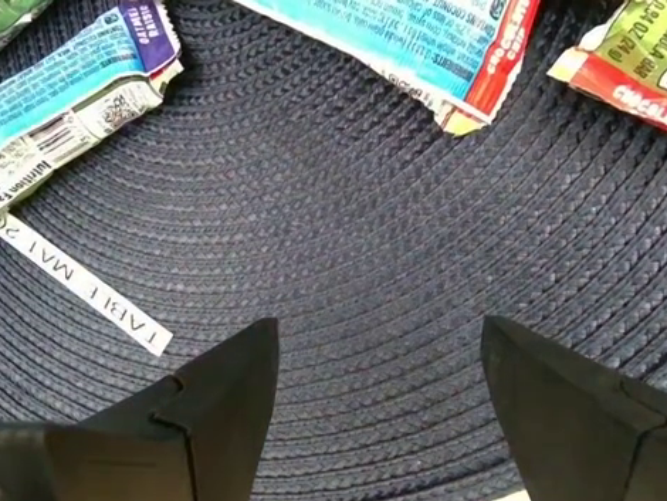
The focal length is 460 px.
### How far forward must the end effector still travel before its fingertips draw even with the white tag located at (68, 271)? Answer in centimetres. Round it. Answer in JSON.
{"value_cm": 5}

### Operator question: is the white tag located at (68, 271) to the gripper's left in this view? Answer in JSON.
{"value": true}

